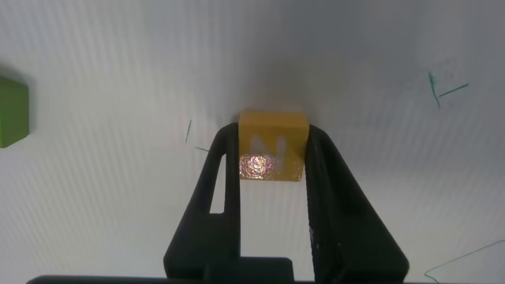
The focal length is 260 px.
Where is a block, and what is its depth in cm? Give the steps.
Position in the image: (14, 115)
Endpoints: (14, 81), (14, 142)
Size in the image = 142 − 81 = 61 px
Real size ≈ 3.0 cm
Depth = focal length × real size ÷ size in the image = 260 × 3.0 ÷ 61 = 12.8 cm
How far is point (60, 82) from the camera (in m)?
0.118
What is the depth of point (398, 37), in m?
0.102
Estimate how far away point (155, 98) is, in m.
0.119
